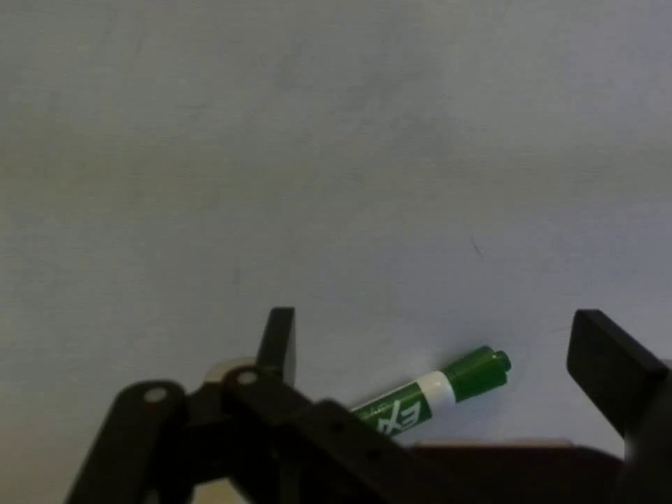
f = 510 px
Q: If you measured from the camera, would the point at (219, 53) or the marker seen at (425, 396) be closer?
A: Pretty sure it's the point at (219, 53).
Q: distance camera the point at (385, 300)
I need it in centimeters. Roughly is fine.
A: The camera is 22 centimeters from the point at (385, 300).
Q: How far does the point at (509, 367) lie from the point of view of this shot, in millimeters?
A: It's 223 millimeters away.
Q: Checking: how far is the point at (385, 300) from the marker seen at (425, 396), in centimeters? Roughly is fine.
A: They're about 4 centimeters apart.
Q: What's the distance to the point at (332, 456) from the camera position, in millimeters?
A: 83 millimeters.
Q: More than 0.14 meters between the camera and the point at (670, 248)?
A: Yes.
